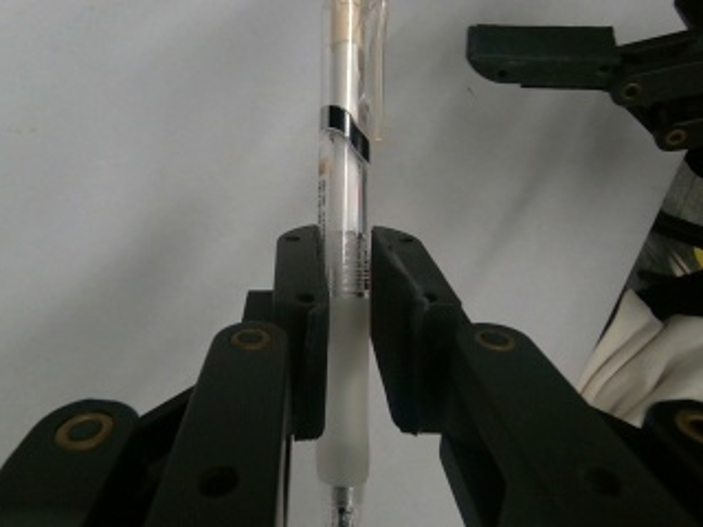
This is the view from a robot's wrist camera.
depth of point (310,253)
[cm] 9.5cm
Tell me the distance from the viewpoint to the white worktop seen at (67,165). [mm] 135mm
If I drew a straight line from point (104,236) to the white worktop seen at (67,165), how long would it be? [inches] 0.9in
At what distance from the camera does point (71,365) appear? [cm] 12.9cm
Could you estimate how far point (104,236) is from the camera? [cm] 13.7cm
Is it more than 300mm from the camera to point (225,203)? no
